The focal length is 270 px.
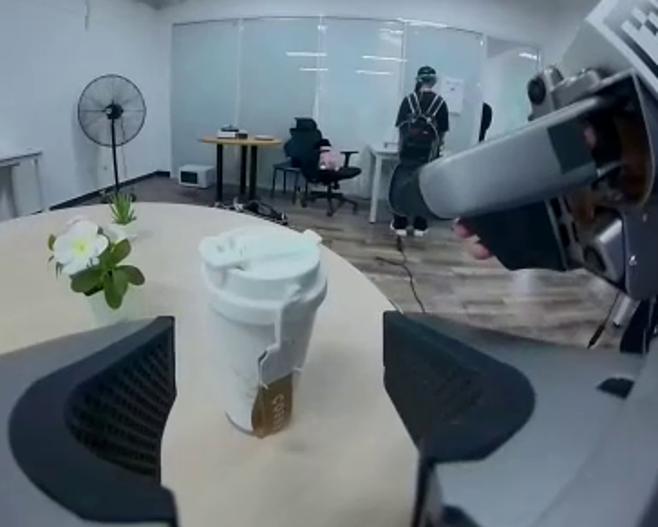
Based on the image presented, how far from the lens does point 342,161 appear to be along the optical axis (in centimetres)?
307.7

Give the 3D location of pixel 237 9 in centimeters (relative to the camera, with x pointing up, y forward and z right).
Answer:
(324.3, 240.0, -111.1)

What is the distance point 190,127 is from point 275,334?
13.040 ft

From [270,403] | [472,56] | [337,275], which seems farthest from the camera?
[472,56]

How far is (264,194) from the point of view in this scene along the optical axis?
10.557 feet

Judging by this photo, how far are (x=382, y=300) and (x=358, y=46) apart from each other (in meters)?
3.476

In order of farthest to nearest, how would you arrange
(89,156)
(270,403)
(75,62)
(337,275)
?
(89,156) > (75,62) > (337,275) > (270,403)

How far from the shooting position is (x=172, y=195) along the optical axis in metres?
2.852

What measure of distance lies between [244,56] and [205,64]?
1.933ft

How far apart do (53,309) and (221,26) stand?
13.011 ft

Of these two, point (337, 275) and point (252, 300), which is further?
point (337, 275)

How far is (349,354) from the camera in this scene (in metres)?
0.352

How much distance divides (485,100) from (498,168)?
14.383 ft

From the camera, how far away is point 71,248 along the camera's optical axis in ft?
0.746

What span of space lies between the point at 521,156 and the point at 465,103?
3.893 m

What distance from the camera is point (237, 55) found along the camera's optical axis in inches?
105.58

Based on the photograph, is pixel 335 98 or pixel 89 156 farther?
pixel 335 98

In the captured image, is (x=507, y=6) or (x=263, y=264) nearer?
(x=263, y=264)

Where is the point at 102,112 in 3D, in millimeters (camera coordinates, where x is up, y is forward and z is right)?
(1404, 1876, -2281)

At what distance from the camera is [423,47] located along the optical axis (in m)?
2.670

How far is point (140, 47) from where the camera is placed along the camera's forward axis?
85.99 inches

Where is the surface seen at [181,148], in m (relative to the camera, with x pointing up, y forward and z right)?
(1.564, 3.268, -2.093)

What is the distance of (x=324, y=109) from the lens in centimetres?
301.6
